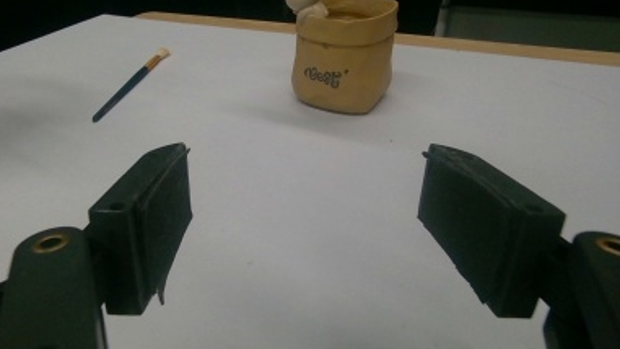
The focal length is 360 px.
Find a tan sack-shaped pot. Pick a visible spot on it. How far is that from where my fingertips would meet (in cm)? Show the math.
Where the fingertips would meet: at (302, 173), depth: about 11.2 cm
Tan sack-shaped pot: at (342, 66), depth: about 26.4 cm
Forward = object depth - fingertip depth = 26.4 - 11.2 = 15.2 cm
Right of the fingertips: about 4.2 cm
Down from the fingertips: about -7.1 cm
Total distance = sqrt(forward^2 + right^2 + down^2) = sqrt(15.2^2 + 4.2^2 + (-7.1)^2) = 17.3 cm
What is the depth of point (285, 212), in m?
0.212
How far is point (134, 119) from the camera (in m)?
0.322
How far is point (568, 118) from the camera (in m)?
0.260
